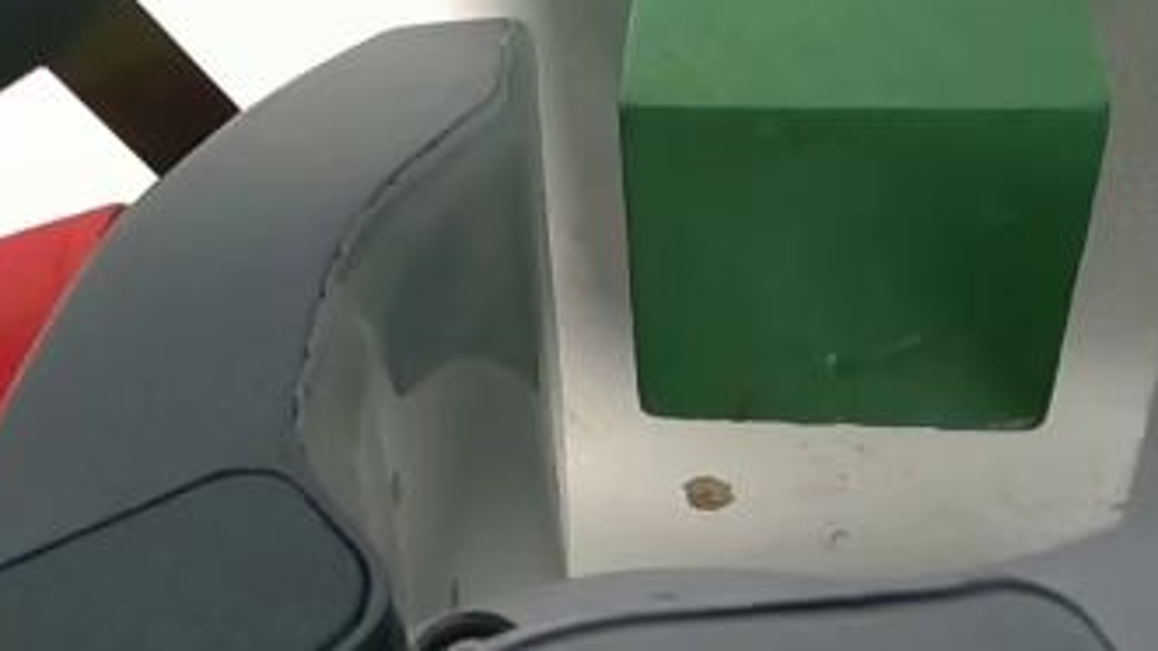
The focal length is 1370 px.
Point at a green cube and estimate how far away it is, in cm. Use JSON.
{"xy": [865, 103], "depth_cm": 11.2}
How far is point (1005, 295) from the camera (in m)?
0.119
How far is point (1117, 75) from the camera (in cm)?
15.3
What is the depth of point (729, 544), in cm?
21.7
